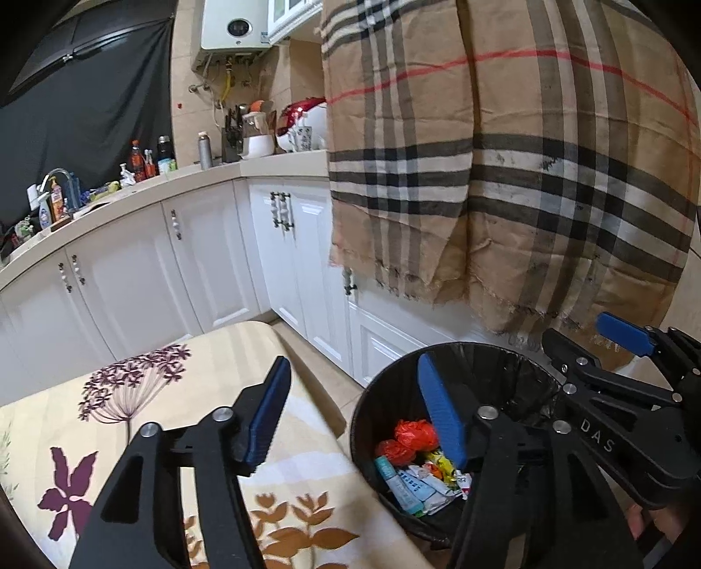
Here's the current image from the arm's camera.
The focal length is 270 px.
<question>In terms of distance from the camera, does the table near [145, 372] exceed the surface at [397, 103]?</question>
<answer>No</answer>
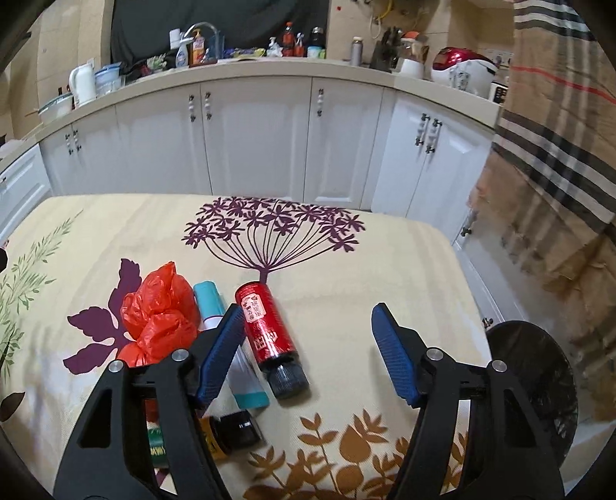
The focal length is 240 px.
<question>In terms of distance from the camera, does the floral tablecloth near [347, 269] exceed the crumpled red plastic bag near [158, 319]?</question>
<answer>Yes</answer>
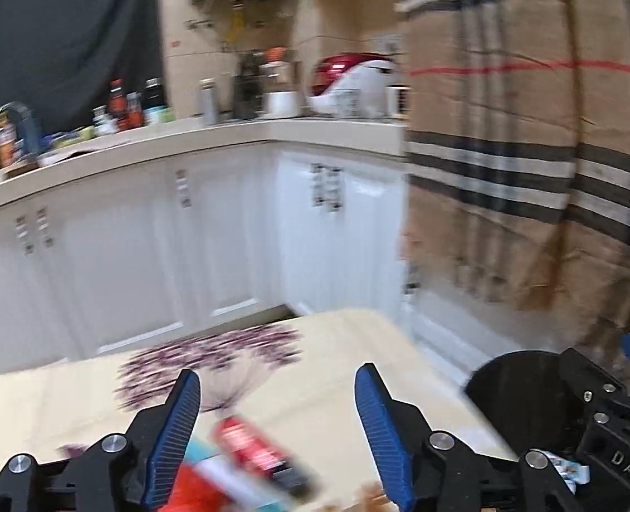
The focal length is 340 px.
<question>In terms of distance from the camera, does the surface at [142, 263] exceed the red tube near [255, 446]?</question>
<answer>Yes</answer>
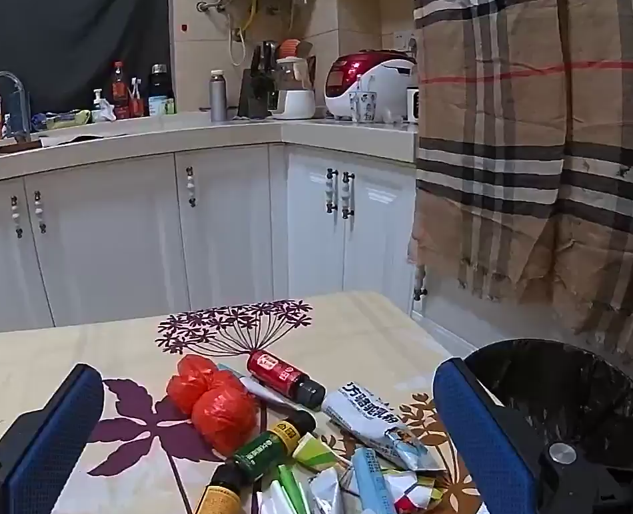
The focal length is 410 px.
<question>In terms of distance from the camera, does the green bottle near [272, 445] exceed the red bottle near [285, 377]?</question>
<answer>No</answer>
